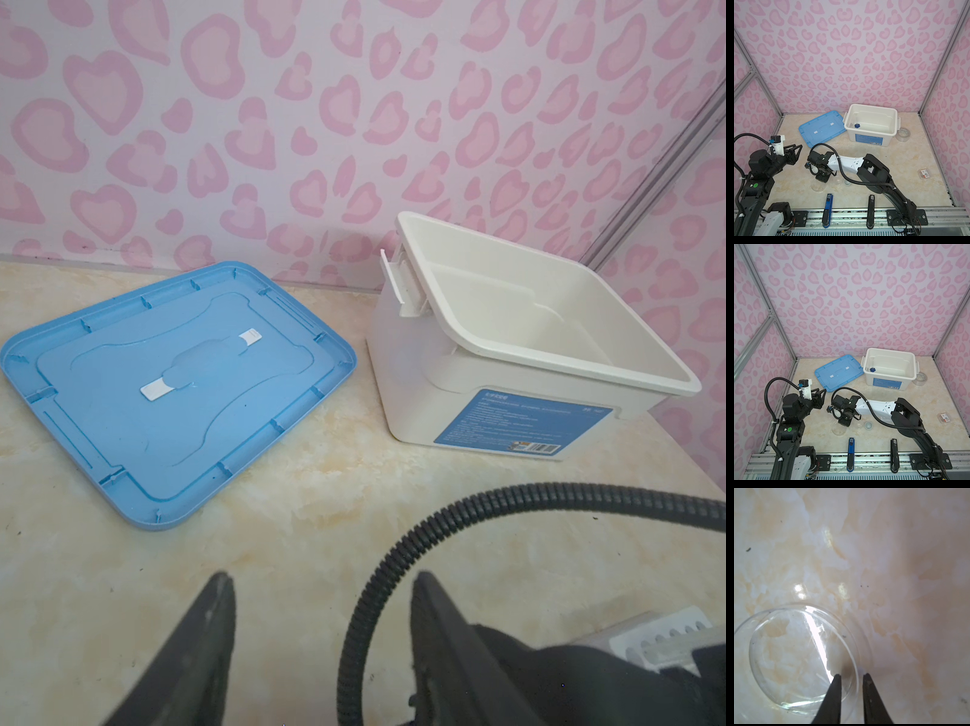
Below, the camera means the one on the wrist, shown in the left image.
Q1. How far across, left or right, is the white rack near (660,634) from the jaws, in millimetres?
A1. Roughly 308 millimetres right for the white rack near (660,634).

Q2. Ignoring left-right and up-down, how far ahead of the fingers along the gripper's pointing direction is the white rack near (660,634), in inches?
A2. Still 6.2 inches.

